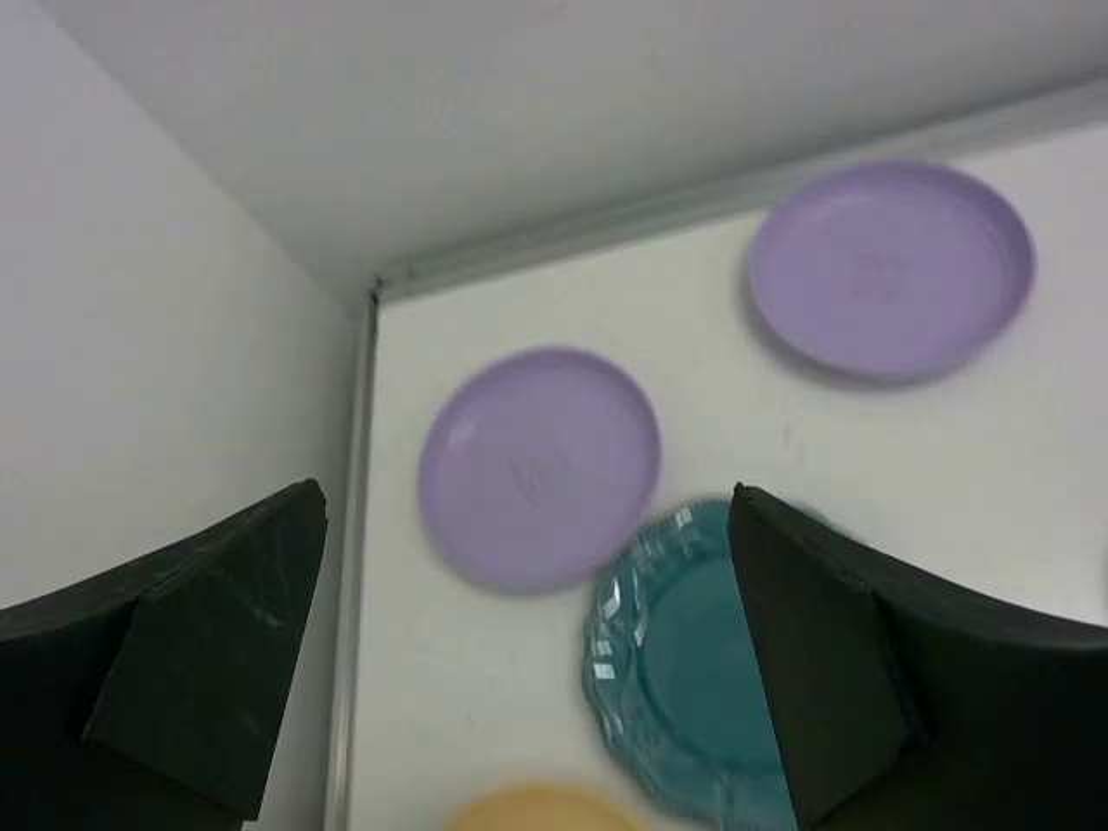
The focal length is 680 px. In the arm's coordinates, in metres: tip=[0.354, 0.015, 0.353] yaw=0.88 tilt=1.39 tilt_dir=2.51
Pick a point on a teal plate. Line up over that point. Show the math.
Teal plate: pixel (670, 679)
Spot straight below the gripper: (701, 693)
Gap right in the image ≈ -0.019 m
Gap up in the image ≈ 0.009 m
Image right, in the arm's axes = (cos(yaw), sin(yaw)) = (cos(0.88), sin(0.88)) = (0.637, 0.771)
Image up, in the arm's axes = (-sin(yaw), cos(yaw)) = (-0.771, 0.637)
Move = gap right * image right + gap up * image up = -0.019 * (0.637, 0.771) + 0.009 * (-0.771, 0.637) = (-0.019, -0.009) m
Goal = tip + move = (0.354, 0.015) + (-0.019, -0.009) = (0.335, 0.006) m
Length of the move = sqrt((-0.019)^2 + (-0.009)^2) = 0.021 m
Lined up to begin with (within 0.02 m)? 0.021 >= 0.02, so no
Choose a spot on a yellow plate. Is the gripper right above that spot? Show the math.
Yellow plate: pixel (528, 805)
Spot straight below the gripper: (701, 693)
Gap right in the image ≈ -0.116 m
Gap up in the image ≈ -0.064 m
Image right, in the arm's axes = (cos(yaw), sin(yaw)) = (cos(0.88), sin(0.88)) = (0.637, 0.771)
Image up, in the arm's axes = (-sin(yaw), cos(yaw)) = (-0.771, 0.637)
Move = gap right * image right + gap up * image up = -0.116 * (0.637, 0.771) + (-0.064) * (-0.771, 0.637) = (-0.025, -0.130) m
Goal = tip + move = (0.354, 0.015) + (-0.025, -0.130) = (0.329, -0.115) m
Length of the move = sqrt((-0.025)^2 + (-0.130)^2) = 0.132 m
Lined up (within 0.02 m)? 0.132 >= 0.02, so no
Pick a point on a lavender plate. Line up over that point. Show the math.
Lavender plate: pixel (541, 463)
Spot straight below the gripper: (701, 693)
Gap right in the image ≈ -0.107 m
Gap up in the image ≈ 0.175 m
Image right, in the arm's axes = (cos(yaw), sin(yaw)) = (cos(0.88), sin(0.88)) = (0.637, 0.771)
Image up, in the arm's axes = (-sin(yaw), cos(yaw)) = (-0.771, 0.637)
Move = gap right * image right + gap up * image up = -0.107 * (0.637, 0.771) + 0.175 * (-0.771, 0.637) = (-0.203, 0.029) m
Goal = tip + move = (0.354, 0.015) + (-0.203, 0.029) = (0.151, 0.044) m
Length of the move = sqrt((-0.203)^2 + 0.029^2) = 0.205 m
Lined up to begin with (within 0.02 m)? 0.205 >= 0.02, so no
